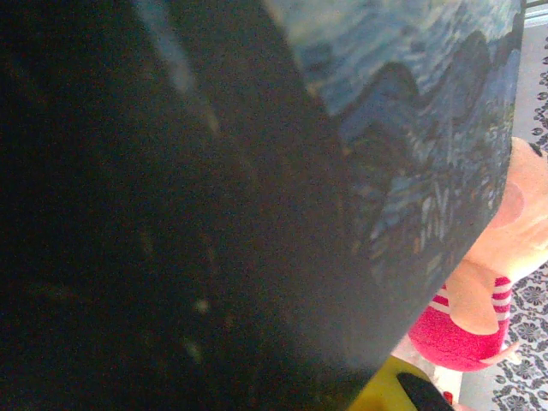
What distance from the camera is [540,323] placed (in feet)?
1.725

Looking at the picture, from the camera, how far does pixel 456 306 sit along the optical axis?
8.77 inches

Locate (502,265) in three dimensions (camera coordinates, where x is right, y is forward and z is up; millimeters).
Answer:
(156, 222, -38)

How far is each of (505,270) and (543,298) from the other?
1.384ft

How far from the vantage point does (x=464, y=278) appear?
0.228 meters

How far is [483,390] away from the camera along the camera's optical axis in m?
0.563

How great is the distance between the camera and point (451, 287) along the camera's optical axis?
9.06 inches

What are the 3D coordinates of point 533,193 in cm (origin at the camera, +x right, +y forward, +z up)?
(15.5, 19.6, 0.9)

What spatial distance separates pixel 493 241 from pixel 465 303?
45 millimetres

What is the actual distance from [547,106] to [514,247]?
0.495 m

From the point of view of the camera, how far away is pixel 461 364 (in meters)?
0.238

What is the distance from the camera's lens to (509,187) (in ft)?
0.644

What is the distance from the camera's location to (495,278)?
8.91 inches

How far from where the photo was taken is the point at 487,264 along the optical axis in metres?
0.223

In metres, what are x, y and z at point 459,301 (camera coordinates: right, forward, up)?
(0.127, 0.223, -0.062)
